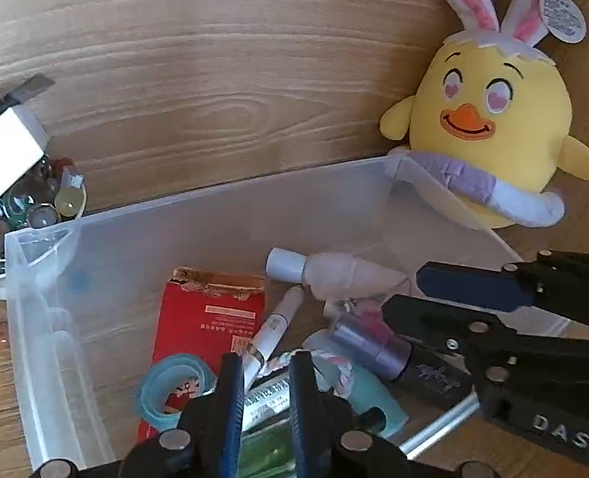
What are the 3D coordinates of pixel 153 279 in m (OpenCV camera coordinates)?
(-0.081, 0.023, 0.218)

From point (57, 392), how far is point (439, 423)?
16.4 centimetres

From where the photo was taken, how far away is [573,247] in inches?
13.23

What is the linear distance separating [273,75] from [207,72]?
55mm

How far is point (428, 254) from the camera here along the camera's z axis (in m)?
0.272

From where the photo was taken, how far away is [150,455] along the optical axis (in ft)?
0.219

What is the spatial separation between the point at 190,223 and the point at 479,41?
0.272 meters

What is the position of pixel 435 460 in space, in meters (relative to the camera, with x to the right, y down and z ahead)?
(0.080, 0.121, 0.184)

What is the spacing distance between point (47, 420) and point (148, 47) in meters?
0.232

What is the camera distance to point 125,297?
0.706 feet

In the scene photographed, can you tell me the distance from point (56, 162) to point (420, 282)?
23.2 centimetres

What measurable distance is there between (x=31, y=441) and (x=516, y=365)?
0.159m

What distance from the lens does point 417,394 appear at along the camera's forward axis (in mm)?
193

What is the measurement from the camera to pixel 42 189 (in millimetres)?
203

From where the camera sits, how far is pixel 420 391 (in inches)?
7.53

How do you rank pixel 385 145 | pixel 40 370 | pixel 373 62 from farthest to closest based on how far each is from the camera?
pixel 385 145
pixel 373 62
pixel 40 370

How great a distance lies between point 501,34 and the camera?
0.278 metres

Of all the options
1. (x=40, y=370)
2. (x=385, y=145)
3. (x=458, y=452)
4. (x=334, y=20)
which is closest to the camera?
(x=40, y=370)

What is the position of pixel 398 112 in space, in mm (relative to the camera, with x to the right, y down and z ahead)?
(103, -126, 367)

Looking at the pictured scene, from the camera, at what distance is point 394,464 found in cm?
6.8

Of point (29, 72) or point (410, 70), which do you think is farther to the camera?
point (410, 70)

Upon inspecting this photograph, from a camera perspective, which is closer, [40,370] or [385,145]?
[40,370]
